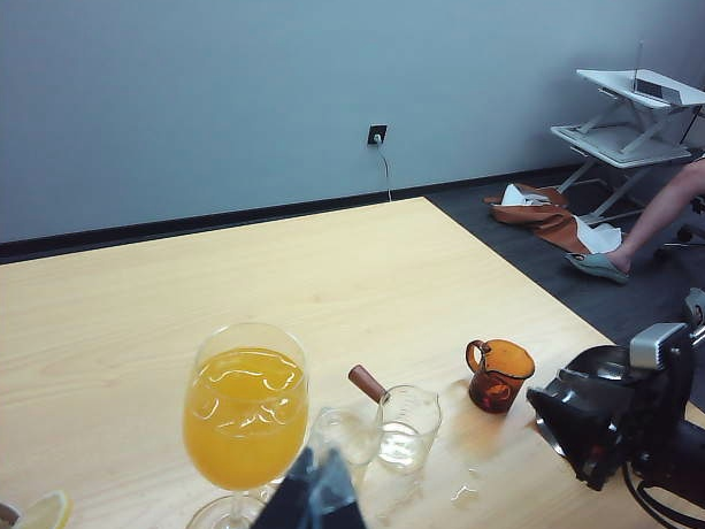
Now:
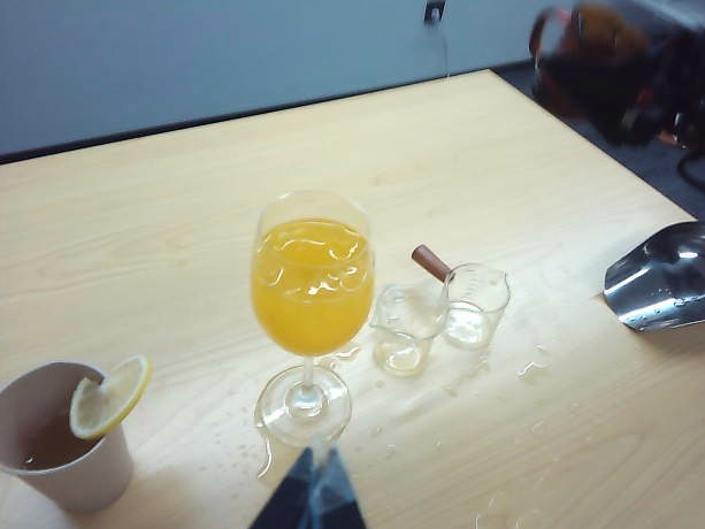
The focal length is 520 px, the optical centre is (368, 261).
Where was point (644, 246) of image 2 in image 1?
[567, 368]
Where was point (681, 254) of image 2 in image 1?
[600, 376]
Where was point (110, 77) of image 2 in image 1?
[56, 182]
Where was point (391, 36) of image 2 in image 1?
[337, 155]
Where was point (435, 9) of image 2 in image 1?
[376, 135]
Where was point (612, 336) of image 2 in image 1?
[539, 456]
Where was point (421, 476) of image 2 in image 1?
out of view
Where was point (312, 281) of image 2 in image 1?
[245, 413]
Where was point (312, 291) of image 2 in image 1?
[245, 424]
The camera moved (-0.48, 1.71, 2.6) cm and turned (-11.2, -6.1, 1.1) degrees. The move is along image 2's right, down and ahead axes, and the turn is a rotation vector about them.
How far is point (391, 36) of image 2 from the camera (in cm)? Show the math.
Match in image 1: (337, 155)
Lens distortion: small
Corrected for the turn = (337, 155) rotated by (11.2, 6.1, -1.1) degrees = (389, 43)
Parallax in y = 43 - 36 = 7 px, too small to triangulate
Depth by eye ≈ 222.6 cm
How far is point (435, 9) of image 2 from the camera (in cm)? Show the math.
Match in image 1: (376, 135)
Lens distortion: small
Corrected for the turn = (376, 135) rotated by (11.2, 6.1, -1.1) degrees = (431, 18)
Parallax in y = 18 - 9 = 9 px, too small to triangulate
Depth by eye ≈ 225.7 cm
